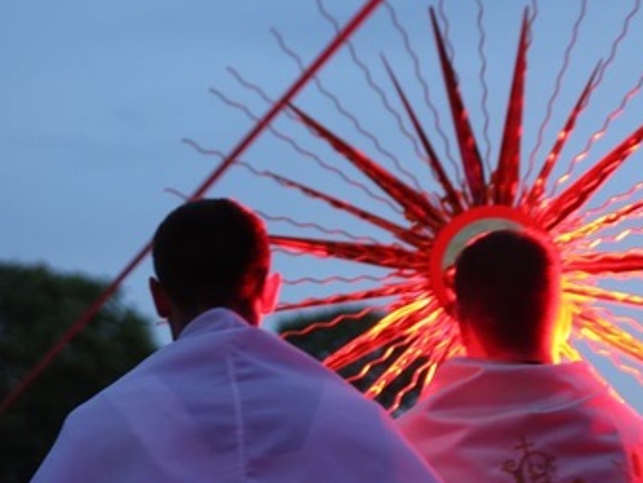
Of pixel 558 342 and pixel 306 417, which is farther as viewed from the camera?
pixel 558 342

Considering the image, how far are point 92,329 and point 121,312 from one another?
203cm

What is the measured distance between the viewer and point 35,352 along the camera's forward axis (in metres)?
59.9

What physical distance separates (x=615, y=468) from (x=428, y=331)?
1.24 m

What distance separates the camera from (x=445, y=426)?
5080 millimetres

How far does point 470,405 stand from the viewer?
16.7 feet

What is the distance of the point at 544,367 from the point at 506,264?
0.26 metres

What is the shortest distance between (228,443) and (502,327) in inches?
41.9

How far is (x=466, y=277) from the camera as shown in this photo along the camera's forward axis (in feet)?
16.8

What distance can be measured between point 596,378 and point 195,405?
47.8 inches

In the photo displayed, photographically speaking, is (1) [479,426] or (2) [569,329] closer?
(1) [479,426]

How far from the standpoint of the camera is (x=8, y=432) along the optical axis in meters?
58.6

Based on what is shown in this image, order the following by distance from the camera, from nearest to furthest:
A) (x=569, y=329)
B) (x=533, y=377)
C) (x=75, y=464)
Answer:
1. (x=75, y=464)
2. (x=533, y=377)
3. (x=569, y=329)

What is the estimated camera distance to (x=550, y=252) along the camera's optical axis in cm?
516

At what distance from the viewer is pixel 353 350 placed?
600 centimetres

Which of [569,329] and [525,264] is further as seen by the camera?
[569,329]

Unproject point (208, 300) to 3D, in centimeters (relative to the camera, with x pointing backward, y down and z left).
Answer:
(-452, 12, 23)

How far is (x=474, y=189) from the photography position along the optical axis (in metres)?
6.06

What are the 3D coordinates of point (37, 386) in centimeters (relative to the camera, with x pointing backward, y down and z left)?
(-5833, 389, 762)

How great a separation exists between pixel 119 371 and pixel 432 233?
52920 millimetres

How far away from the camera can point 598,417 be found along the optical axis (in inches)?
200

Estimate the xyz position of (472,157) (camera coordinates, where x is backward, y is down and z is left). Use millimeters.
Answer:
(-6072, -233, -418)

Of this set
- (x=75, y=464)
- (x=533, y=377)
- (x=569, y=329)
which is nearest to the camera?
(x=75, y=464)
